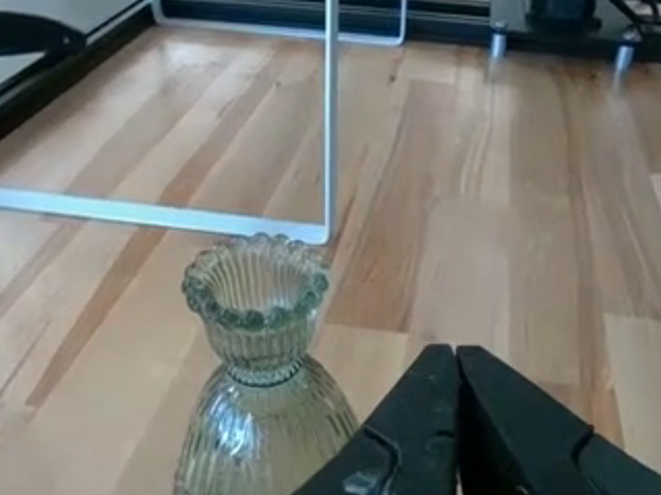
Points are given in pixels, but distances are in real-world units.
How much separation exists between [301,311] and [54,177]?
11.16 inches

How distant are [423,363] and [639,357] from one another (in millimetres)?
226

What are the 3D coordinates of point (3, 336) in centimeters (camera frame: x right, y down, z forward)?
(-14.1, 3.9, 30.2)

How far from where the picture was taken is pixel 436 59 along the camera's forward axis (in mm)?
569

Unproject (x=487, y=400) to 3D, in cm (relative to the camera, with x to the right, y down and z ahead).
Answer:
(2.0, 1.9, 8.1)

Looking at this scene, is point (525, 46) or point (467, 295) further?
point (525, 46)

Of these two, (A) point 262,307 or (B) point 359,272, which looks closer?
(A) point 262,307

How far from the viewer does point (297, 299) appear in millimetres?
180

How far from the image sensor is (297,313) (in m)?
0.180

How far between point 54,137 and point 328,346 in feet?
0.865

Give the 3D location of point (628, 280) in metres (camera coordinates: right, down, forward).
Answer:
(0.151, 0.017, 0.326)

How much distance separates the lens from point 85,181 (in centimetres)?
41.0

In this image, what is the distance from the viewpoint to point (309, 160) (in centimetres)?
42.9

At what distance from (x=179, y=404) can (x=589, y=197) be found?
26.4 centimetres

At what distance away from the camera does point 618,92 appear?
51.8 centimetres

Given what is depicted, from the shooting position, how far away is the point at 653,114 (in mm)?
483

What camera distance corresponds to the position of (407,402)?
82mm

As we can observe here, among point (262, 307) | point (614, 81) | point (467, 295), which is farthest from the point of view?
point (614, 81)

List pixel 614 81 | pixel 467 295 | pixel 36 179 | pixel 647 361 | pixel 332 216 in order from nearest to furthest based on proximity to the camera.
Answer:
pixel 647 361 < pixel 467 295 < pixel 332 216 < pixel 36 179 < pixel 614 81

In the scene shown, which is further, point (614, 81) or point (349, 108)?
point (614, 81)

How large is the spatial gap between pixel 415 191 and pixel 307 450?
0.712 feet

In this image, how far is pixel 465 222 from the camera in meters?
0.370

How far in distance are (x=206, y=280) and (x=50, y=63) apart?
1.263 feet
